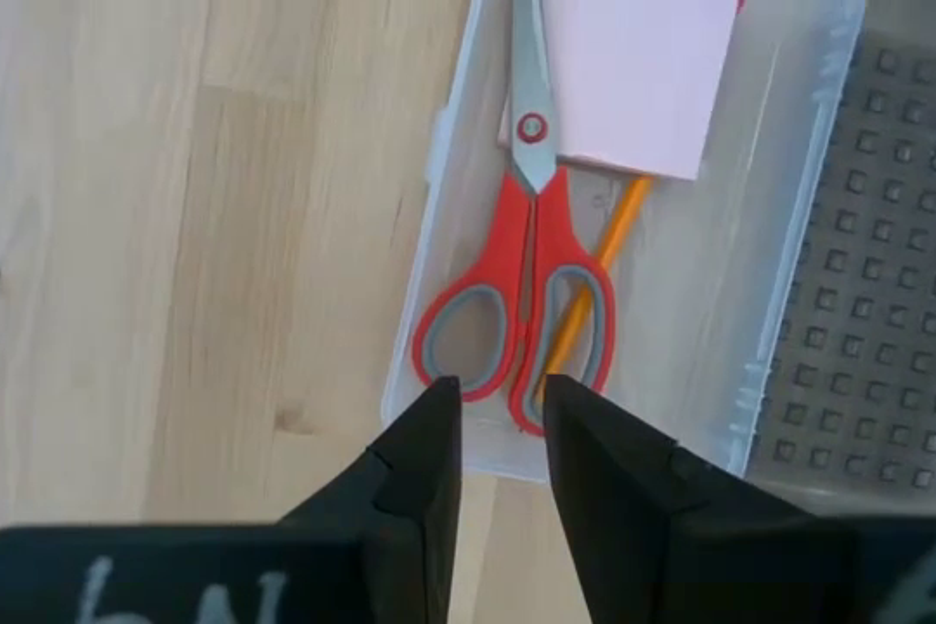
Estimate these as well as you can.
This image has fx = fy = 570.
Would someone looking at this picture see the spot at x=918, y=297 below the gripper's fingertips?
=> No.
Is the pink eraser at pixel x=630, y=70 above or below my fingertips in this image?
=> Above.
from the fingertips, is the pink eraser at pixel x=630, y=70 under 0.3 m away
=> Yes.
